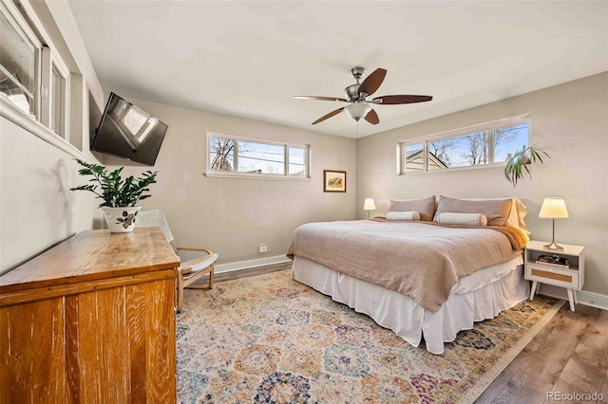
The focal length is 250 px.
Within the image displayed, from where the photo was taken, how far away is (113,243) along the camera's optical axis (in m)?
1.18

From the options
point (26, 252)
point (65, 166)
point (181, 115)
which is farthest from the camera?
point (181, 115)

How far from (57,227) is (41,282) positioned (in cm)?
88

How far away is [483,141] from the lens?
3.69 m

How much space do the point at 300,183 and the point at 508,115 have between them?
3.20 m

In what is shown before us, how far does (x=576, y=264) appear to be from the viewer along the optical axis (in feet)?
9.00

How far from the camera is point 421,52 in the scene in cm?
228

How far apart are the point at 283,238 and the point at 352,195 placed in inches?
75.1

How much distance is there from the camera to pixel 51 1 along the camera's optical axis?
136 cm

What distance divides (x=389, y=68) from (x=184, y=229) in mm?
3301

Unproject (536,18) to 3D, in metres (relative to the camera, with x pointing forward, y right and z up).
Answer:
(1.86, 1.71, 1.35)

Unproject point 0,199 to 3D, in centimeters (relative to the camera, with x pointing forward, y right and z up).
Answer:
(79, -95, 1)

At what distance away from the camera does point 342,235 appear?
275 centimetres

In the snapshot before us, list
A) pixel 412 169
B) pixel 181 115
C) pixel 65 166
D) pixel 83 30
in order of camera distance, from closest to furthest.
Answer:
1. pixel 65 166
2. pixel 83 30
3. pixel 181 115
4. pixel 412 169

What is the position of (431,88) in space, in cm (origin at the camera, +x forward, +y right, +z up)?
(303, 153, 136)

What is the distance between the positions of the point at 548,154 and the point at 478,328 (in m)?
2.31

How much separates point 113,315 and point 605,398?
251cm

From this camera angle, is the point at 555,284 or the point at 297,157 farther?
the point at 297,157

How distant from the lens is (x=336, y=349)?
1.92 metres

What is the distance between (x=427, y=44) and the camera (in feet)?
7.08

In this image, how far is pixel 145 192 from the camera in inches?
133

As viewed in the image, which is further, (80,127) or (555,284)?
(555,284)
